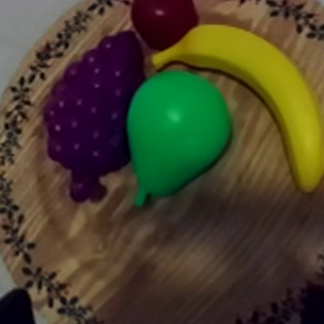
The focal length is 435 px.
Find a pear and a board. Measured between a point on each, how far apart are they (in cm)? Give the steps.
Pear: at (175, 131), depth ~ 25.0 cm
Board: at (244, 265), depth ~ 27.2 cm
Offset in the image plane ~ 9.2 cm
Depth offset = 27.2 - 25.0 = 2.2 cm
Straight-line distance = sqrt(offset in the image plane**2 + depth offset**2) = sqrt(9.2**2 + 2.2**2) = 9.5 cm
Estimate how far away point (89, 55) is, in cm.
28.1
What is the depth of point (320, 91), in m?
0.280
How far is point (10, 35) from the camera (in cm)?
36.4
